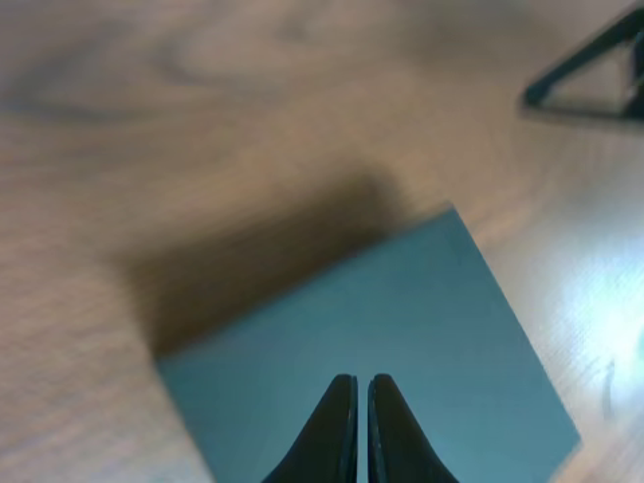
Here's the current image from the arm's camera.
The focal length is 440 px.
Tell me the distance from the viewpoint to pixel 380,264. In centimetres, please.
Approximately 25.7 cm.
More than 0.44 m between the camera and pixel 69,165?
Nope.
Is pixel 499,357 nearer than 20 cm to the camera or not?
Nope.
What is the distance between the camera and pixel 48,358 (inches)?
About 10.3 in.
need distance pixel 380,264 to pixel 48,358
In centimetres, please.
Just about 19.8 cm.
